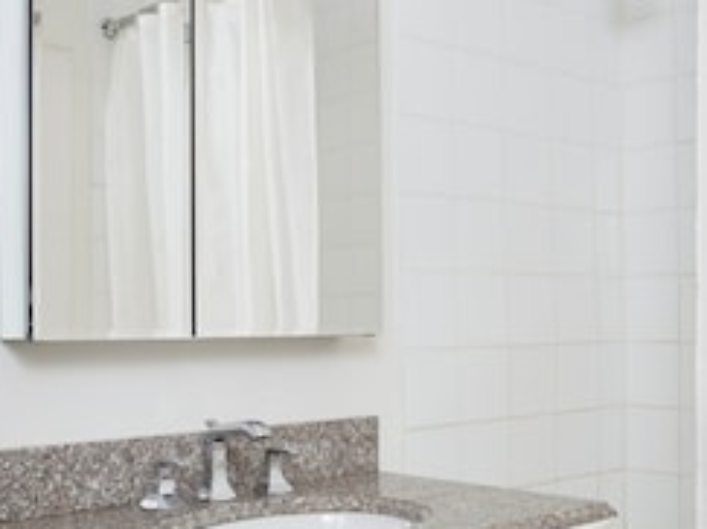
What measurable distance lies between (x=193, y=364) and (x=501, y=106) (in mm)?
884

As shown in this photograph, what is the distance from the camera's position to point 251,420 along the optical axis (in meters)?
1.67

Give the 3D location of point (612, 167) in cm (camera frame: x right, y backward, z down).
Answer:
(60, -234, -22)

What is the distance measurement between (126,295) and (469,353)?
0.77 metres

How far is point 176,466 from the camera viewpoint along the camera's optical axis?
1.56 meters

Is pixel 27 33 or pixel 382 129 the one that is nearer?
pixel 27 33

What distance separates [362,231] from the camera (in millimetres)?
1810

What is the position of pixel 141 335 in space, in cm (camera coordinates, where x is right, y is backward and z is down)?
(-31, -151, 11)

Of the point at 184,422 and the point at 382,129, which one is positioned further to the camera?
the point at 382,129

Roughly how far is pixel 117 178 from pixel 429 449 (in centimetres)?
80

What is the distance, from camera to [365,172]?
1828 millimetres

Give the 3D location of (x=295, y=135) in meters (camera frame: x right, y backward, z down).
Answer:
(-0.10, -1.73, -0.21)

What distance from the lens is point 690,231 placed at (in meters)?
2.21

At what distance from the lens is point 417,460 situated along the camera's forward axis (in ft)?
6.27

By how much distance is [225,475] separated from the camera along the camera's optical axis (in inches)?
62.3

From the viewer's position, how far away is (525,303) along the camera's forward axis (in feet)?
6.95

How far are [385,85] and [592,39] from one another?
2.08 ft

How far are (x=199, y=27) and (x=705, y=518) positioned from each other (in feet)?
3.68

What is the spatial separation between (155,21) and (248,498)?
75 centimetres

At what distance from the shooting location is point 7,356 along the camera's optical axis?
1.44 meters

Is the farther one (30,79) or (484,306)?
(484,306)
